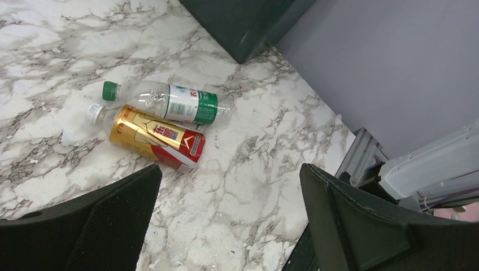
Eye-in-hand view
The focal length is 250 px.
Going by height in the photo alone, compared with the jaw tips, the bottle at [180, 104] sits higher.
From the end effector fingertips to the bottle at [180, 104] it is 306 millimeters.
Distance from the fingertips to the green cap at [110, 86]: 336 millimeters.
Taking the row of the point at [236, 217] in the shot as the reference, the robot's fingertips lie above it.
